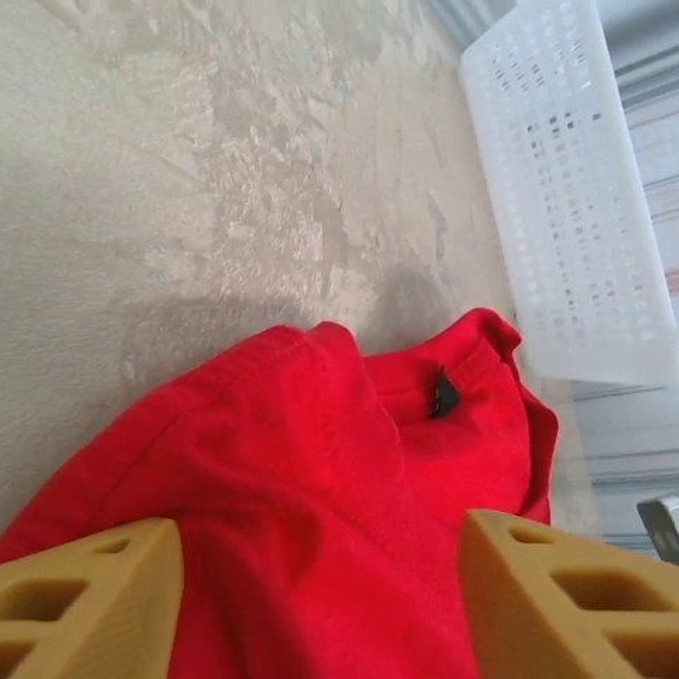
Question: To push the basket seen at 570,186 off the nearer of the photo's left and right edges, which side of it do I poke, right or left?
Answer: left

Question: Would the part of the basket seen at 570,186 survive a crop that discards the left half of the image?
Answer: yes

